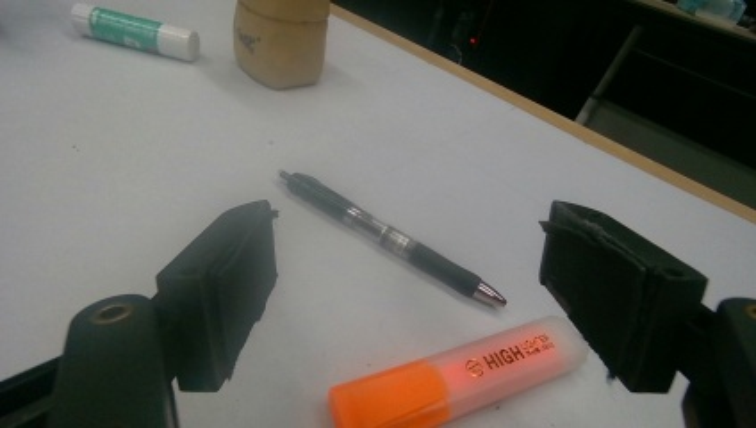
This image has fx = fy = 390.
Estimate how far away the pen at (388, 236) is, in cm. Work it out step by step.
True span ~ 15.2 cm
Opposite edges: (279, 171), (504, 306)
Span in pixels = sqrt((504 - 279)**2 + (306 - 171)**2) = 262 px
Depth = focal length * true span / span in pixels = 390 * 15.2 / 262 = 22.6 cm
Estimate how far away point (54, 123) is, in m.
0.238
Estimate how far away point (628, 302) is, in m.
0.070
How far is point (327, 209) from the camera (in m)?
0.225
